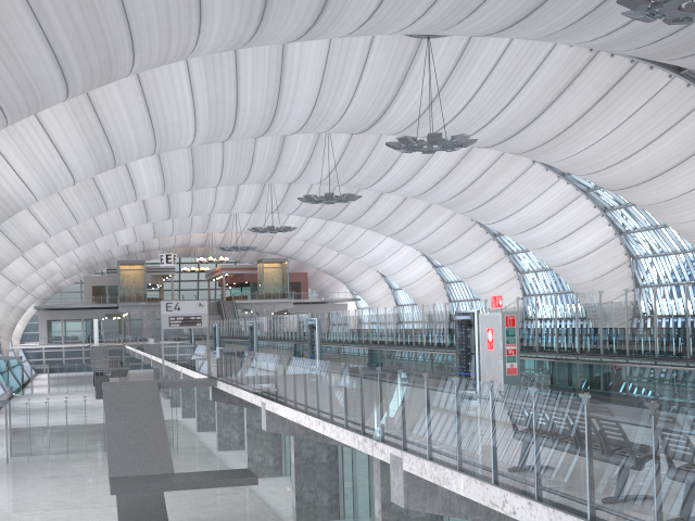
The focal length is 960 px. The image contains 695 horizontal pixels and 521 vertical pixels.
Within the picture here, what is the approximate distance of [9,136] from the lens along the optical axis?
40.7 metres

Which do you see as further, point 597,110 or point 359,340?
point 597,110

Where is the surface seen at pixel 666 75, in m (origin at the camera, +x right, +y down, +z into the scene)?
(15.18, -8.78, 46.92)

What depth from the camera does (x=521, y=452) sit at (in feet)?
30.0

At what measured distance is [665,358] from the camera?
56.1 ft

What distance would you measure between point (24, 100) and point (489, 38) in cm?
2324

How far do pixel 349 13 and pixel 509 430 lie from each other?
2377 centimetres

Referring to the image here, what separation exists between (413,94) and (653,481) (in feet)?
136

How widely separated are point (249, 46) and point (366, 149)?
3179 centimetres

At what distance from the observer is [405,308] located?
3171 cm

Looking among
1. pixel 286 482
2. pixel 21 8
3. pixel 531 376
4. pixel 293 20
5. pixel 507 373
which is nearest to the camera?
pixel 507 373

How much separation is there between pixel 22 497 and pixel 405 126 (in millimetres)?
26705

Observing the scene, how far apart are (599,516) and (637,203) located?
52152 millimetres

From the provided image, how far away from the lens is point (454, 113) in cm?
4947

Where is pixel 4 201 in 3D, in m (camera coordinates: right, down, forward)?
(-15.69, -2.70, 44.02)

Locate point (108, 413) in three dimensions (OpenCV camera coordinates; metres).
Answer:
(-6.99, 4.45, 27.73)

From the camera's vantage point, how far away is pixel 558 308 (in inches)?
848

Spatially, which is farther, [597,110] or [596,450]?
[597,110]

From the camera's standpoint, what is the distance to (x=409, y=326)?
1233 inches

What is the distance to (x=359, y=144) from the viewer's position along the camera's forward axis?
64.1m

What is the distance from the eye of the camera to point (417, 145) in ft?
138

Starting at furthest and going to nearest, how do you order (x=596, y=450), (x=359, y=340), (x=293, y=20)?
(x=359, y=340), (x=293, y=20), (x=596, y=450)

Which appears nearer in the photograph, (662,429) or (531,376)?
(662,429)
